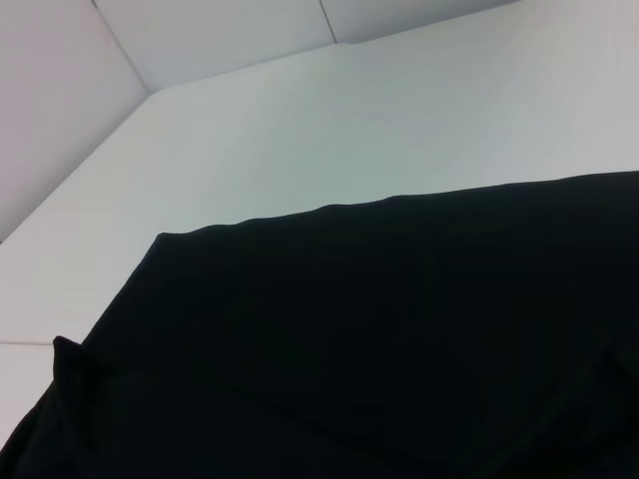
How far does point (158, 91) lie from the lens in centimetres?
112.2

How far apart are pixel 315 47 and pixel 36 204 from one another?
496mm

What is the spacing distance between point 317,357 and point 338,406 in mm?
50

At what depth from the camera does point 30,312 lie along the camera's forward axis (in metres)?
0.666

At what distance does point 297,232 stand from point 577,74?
1.028 ft

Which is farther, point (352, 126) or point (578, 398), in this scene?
point (352, 126)

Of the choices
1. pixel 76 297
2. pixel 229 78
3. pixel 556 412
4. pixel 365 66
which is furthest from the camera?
pixel 229 78

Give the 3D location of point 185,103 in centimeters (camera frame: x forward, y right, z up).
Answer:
(101.7, -23.5, 23.1)

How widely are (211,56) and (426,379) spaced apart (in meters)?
0.797

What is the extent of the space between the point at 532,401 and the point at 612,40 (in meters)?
0.435

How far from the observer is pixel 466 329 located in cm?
40.3

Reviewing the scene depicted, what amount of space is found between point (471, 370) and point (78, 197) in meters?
0.680

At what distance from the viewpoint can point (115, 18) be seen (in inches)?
40.53

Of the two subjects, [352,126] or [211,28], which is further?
[211,28]

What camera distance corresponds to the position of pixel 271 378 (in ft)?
1.446

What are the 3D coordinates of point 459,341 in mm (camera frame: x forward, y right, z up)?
(398, 88, -66)

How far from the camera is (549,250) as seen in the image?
1.406ft

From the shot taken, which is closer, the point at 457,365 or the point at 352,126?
the point at 457,365

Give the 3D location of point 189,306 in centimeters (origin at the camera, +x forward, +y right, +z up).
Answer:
(55.0, -12.4, -6.0)

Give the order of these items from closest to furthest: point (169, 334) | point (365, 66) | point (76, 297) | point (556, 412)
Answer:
point (556, 412) < point (169, 334) < point (76, 297) < point (365, 66)

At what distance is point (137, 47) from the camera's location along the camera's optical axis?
106.0 cm

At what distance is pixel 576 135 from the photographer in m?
0.520

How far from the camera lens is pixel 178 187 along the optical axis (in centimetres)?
76.5
